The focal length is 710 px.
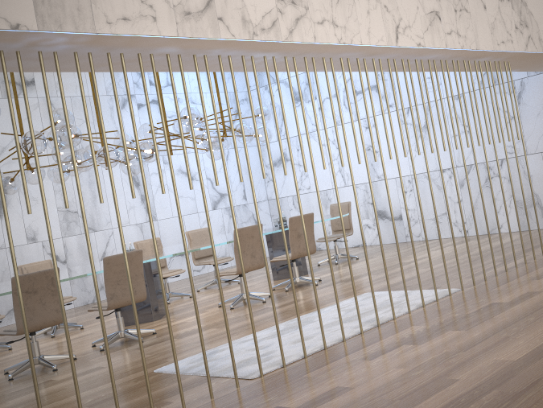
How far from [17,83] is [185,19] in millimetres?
8524

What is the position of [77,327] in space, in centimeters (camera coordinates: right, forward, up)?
(-267, 1010, -171)

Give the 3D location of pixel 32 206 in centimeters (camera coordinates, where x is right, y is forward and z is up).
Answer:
(-407, 1248, -4)

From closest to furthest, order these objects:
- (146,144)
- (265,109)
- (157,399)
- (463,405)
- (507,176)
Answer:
(463,405)
(157,399)
(146,144)
(265,109)
(507,176)

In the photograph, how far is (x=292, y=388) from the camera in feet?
16.2

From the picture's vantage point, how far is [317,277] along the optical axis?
33.6 feet

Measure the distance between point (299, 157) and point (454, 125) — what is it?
3906 mm

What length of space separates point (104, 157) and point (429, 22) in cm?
421

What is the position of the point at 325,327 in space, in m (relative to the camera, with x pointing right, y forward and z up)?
(0.51, 6.69, -1.16)

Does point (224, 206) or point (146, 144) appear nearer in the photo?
point (146, 144)

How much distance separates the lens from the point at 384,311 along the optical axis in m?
6.97

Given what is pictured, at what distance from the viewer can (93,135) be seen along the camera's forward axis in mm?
13404

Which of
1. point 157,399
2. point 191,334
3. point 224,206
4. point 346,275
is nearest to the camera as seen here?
point 157,399

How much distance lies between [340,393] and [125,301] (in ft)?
12.9

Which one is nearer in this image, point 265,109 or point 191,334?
point 191,334

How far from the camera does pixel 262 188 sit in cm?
1612

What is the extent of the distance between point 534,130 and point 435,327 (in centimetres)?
661

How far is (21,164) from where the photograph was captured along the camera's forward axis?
14.2 ft

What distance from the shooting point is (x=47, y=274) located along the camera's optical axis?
7.32 metres

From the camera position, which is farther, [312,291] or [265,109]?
[265,109]

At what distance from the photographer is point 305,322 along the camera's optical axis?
715cm

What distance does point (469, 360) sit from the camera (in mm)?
4742

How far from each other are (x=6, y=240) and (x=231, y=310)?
4.99 m
